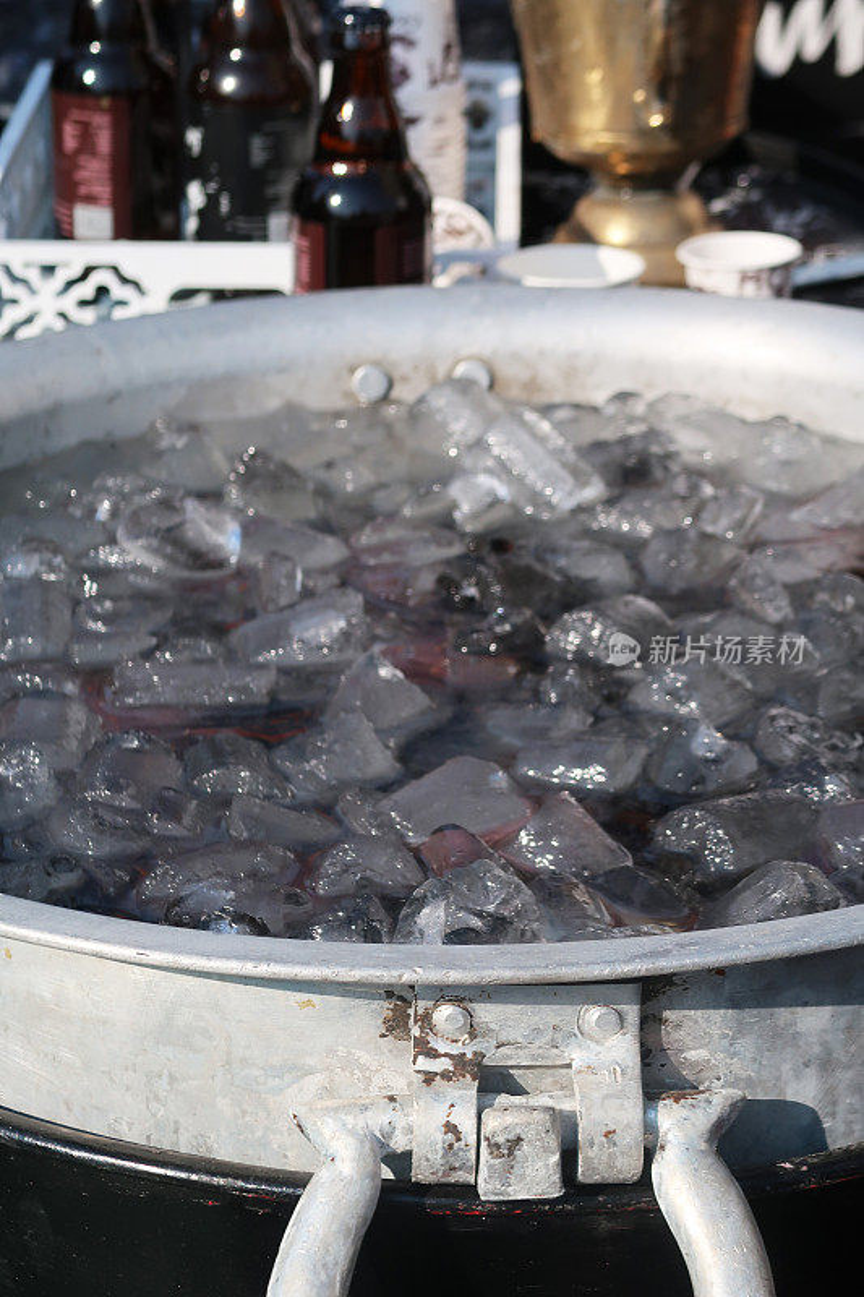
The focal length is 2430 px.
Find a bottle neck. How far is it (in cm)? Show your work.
Pixel: (362, 111)
Edge pixels: (360, 159), (362, 51)
Apparent span = √((362 - 360)² + (159 - 51)²) = 108 px
True span ≈ 5.2 cm
Distance = focal length · true span / apparent span = 2430 · 5.2 / 108 = 117.0 cm
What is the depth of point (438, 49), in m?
1.379
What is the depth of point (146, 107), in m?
1.274
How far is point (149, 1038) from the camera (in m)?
0.727
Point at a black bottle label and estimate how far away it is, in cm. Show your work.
Pixel: (242, 172)
Edge pixels: (219, 239), (261, 107)
Apparent span = √((261 - 219)² + (239 - 107)²) = 139 px
True span ≈ 7.3 cm
Distance = focal length · true span / apparent span = 2430 · 7.3 / 139 = 127.6 cm
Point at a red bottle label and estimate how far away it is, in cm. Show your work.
Pixel: (93, 166)
Edge pixels: (86, 94), (96, 239)
Apparent span = √((96 - 86)² + (239 - 94)²) = 145 px
True span ≈ 7.6 cm
Distance = focal length · true span / apparent span = 2430 · 7.6 / 145 = 127.4 cm
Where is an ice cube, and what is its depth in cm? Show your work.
Pixel: (192, 684)
Edge pixels: (112, 686), (274, 684)
Apparent span = √((274 - 112)² + (686 - 684)²) = 162 px
True span ≈ 6.0 cm
Distance = focal length · true span / apparent span = 2430 · 6.0 / 162 = 90.0 cm
